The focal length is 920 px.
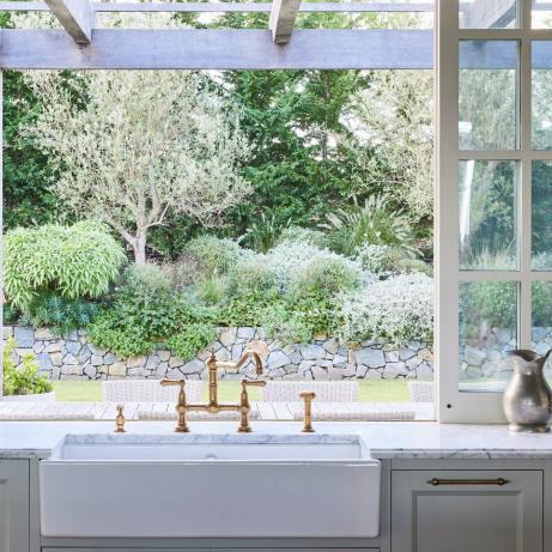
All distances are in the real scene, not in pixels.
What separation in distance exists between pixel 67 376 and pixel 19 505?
5333mm

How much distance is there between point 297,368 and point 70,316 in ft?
6.53

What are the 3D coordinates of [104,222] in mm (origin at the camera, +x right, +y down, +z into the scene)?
(-1489, -468, 7891)

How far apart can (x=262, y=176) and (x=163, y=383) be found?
5.28 m

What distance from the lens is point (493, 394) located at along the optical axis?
301 cm

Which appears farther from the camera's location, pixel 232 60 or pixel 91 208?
pixel 91 208

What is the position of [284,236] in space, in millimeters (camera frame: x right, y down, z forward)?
(72, -348, 8042)

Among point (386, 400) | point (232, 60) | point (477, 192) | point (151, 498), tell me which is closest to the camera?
point (151, 498)

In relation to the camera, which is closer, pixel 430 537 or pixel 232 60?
pixel 430 537

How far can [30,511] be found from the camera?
257 cm

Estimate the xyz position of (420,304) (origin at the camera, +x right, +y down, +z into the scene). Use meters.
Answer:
(1.24, 0.24, 7.90)

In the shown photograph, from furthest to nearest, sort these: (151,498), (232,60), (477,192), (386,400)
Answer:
(386,400) → (232,60) → (477,192) → (151,498)

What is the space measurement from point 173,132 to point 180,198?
0.58 m

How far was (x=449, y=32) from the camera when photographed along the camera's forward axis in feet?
9.79

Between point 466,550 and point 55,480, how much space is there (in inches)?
46.2

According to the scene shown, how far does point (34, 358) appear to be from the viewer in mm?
7236

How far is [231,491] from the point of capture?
100 inches

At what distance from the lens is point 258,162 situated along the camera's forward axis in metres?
8.18

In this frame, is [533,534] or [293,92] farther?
[293,92]

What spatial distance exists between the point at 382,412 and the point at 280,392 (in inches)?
68.8

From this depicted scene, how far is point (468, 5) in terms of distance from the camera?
9.85 ft

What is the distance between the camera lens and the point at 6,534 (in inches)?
101

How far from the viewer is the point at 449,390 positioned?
9.86 feet
